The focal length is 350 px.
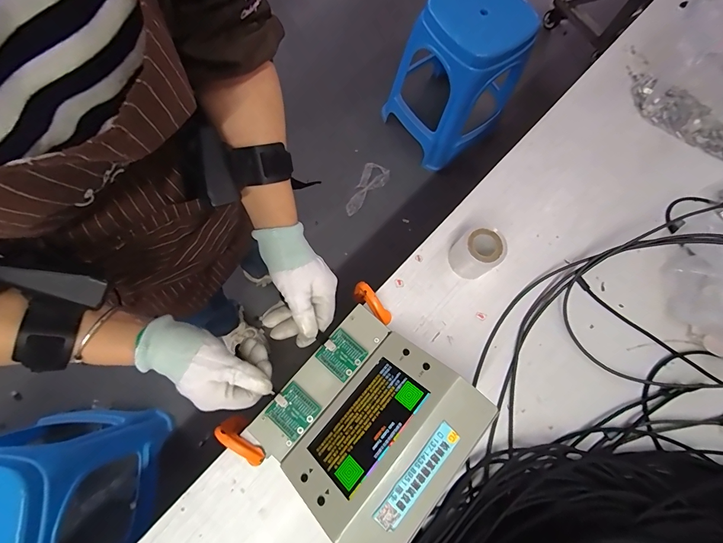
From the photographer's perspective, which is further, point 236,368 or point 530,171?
point 530,171

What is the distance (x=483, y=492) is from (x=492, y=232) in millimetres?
268

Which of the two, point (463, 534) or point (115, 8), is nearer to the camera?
point (115, 8)

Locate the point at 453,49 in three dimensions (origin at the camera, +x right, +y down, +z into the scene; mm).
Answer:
(249, -603, 964)

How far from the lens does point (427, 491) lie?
29.2 cm

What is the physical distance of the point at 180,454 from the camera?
100.4 cm

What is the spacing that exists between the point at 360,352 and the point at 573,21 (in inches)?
69.91

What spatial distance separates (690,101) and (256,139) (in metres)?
0.635

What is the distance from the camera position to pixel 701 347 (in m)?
0.425

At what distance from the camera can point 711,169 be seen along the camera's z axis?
50.1 cm

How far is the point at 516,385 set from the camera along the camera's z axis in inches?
15.93

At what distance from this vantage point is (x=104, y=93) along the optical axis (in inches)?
7.78

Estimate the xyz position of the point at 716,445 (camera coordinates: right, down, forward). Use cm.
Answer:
(39.2, 19.2, 39.1)

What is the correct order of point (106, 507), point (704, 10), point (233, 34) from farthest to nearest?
point (106, 507)
point (704, 10)
point (233, 34)

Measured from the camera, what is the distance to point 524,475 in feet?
1.157

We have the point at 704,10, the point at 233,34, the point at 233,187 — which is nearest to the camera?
the point at 233,34

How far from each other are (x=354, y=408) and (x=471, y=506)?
154 millimetres

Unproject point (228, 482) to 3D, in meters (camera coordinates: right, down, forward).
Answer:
(-0.132, 0.210, 0.353)

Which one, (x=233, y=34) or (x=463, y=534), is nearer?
(x=233, y=34)

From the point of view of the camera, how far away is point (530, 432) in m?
0.390

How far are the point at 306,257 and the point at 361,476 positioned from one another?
0.672 feet

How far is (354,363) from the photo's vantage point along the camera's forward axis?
1.198ft

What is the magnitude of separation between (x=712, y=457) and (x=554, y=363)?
0.184 meters
